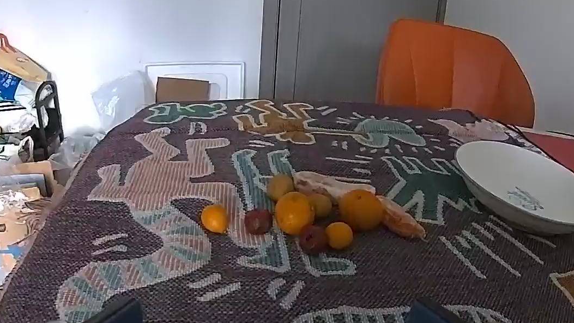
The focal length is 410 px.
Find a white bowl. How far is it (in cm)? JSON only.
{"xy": [526, 187], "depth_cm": 47.5}
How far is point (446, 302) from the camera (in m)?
0.302
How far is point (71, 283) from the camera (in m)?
0.288
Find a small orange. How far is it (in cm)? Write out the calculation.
Location: (293, 212)
Edge pixels: (284, 194), (301, 229)
Size in the image = sqrt((301 - 284)^2 + (229 - 194)^2) = 39 px
True size ≈ 3.5 cm
Depth = focal length * true size / size in the image = 410 * 3.5 / 39 = 36.8 cm
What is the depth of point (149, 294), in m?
0.288
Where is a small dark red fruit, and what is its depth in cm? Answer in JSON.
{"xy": [257, 222], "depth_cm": 36.4}
